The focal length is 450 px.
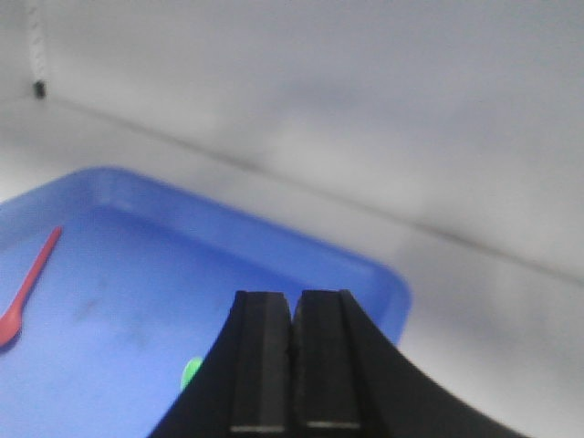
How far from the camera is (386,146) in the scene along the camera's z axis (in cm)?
46.4

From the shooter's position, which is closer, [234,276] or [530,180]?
[234,276]

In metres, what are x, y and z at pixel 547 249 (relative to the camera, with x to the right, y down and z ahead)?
(0.243, 0.043, 0.432)

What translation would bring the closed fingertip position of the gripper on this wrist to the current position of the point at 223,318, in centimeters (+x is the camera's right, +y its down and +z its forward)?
(-4.9, 5.2, 20.1)

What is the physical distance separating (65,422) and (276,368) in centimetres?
21.8

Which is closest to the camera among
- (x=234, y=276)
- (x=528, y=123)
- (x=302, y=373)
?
(x=302, y=373)

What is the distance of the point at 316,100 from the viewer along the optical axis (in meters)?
0.481

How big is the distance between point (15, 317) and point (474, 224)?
1.312 feet

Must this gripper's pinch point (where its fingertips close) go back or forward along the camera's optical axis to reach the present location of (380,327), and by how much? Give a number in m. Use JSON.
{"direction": "forward", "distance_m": 0.180}

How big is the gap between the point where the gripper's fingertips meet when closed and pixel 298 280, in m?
0.250

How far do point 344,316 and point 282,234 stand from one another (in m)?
0.276

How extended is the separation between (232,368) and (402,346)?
27.4 centimetres

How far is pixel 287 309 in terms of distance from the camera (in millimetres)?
102

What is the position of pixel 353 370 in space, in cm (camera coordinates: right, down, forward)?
(1.1, 3.0, 8.2)

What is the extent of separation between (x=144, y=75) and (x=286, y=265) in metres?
0.348

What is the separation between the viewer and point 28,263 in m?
0.348

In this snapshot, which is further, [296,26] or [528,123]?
[296,26]

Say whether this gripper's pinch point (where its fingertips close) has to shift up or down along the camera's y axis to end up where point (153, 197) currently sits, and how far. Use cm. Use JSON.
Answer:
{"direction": "up", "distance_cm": 3.6}

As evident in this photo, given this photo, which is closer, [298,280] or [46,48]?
[298,280]

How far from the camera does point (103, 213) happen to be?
41.7 cm

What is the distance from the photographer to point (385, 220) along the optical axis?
0.482 meters

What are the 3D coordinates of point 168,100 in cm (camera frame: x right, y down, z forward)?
(-15.6, -13.2, 57.5)

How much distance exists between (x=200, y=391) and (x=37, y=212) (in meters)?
0.363

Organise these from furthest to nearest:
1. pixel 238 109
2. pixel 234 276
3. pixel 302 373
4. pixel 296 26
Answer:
pixel 238 109, pixel 296 26, pixel 234 276, pixel 302 373

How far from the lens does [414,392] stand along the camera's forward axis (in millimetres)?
76

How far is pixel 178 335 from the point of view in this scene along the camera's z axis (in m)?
0.304

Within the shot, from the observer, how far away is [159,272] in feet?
1.170
